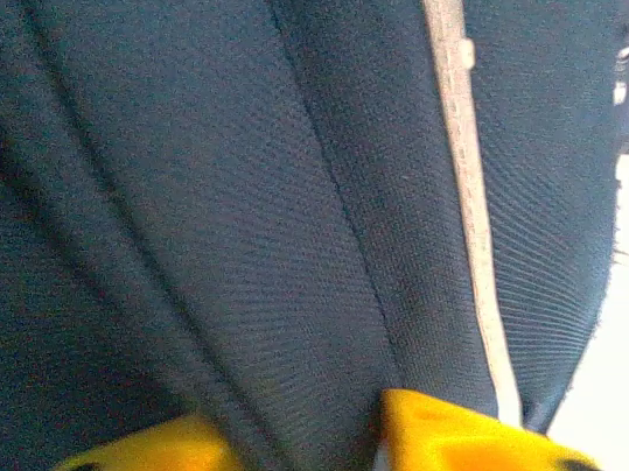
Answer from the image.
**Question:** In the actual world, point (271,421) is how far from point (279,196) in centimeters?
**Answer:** 3.6

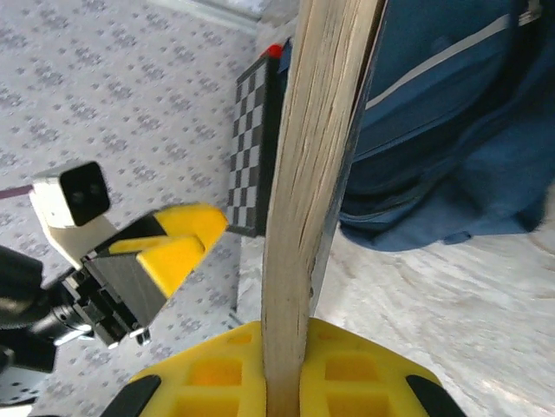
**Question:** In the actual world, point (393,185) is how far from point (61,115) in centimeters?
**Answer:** 67.9

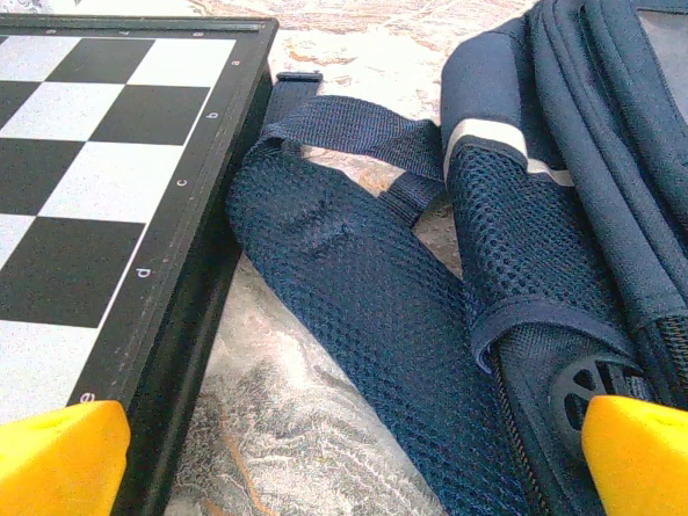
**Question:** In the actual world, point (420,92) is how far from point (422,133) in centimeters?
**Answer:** 8.4

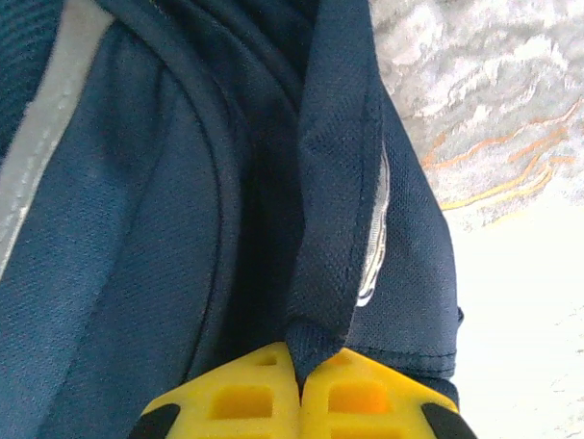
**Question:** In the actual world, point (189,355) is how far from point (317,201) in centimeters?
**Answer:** 6.6

